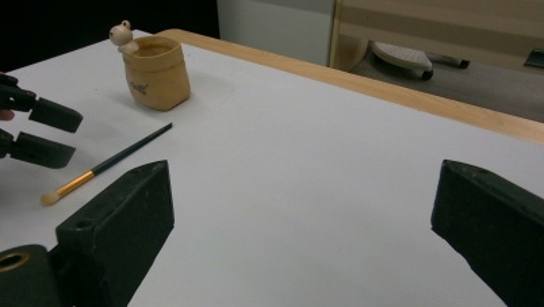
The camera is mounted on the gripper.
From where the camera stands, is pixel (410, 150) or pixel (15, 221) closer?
pixel (15, 221)
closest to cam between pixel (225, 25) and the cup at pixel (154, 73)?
cup at pixel (154, 73)
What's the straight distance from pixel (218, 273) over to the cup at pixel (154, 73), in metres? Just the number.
0.256
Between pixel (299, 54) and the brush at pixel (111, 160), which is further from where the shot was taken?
pixel (299, 54)
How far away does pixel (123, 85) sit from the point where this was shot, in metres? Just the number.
0.455
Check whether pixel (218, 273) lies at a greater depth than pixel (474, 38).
no
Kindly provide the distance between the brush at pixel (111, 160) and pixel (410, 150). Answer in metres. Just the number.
0.328
